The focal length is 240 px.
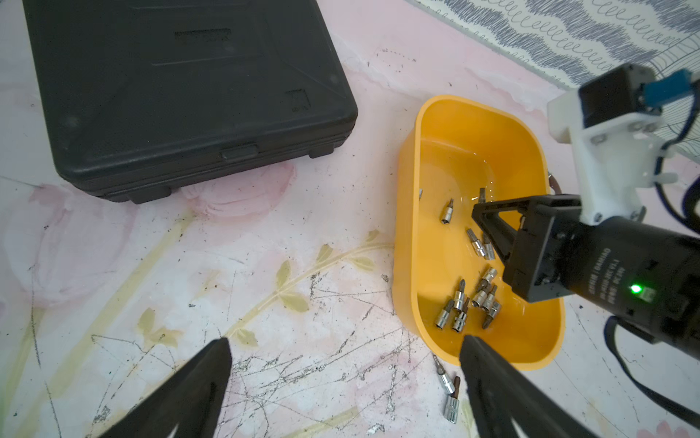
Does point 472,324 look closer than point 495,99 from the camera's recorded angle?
Yes

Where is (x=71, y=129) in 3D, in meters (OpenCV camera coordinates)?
(-0.185, -0.053, 0.165)

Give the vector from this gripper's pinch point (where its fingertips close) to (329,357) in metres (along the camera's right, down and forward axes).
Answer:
(-0.016, 0.077, 0.138)

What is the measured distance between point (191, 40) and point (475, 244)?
34.2cm

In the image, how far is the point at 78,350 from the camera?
18.8 centimetres

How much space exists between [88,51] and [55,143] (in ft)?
0.230

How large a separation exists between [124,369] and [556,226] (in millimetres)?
332

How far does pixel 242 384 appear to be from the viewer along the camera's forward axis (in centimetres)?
21.0

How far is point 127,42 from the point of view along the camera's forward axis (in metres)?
0.188

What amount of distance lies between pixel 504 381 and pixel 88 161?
25.0 cm

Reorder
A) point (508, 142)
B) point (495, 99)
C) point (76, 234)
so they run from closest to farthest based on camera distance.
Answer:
point (76, 234) → point (508, 142) → point (495, 99)

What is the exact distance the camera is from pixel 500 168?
0.321m

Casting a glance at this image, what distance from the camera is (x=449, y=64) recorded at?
1.212 feet

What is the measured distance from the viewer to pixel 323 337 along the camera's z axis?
0.236m

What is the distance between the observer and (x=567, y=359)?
0.988ft

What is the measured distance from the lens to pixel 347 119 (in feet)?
0.751

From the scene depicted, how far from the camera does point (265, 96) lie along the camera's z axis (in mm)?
207

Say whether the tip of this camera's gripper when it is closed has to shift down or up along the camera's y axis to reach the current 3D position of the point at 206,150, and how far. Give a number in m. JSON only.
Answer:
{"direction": "up", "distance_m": 0.096}

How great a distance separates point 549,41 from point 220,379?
0.593 meters

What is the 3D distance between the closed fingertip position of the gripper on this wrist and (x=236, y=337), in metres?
0.164

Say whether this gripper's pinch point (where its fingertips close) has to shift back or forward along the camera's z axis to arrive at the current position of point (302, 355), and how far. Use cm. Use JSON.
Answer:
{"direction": "forward", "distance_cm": 13.2}

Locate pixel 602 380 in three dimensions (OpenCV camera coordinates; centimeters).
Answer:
(32.3, 19.7, 30.7)

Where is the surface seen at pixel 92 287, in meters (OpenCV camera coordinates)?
(-0.205, 0.057, 0.199)

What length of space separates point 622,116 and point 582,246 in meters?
0.076

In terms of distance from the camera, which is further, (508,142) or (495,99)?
(495,99)

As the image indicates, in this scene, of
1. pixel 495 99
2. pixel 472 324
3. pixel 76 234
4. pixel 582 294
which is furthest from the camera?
pixel 495 99
